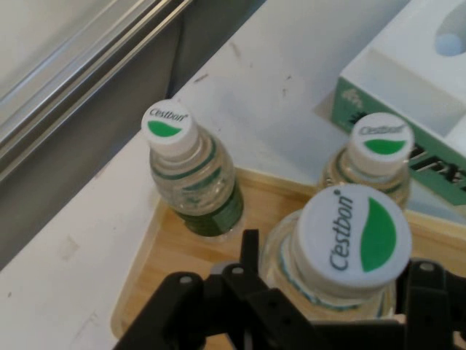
<question>The cap at x=381, y=142: how wide? Reply in plain English.</question>
<answer>The estimated width of the cap at x=381, y=142 is 3.3 cm.</answer>
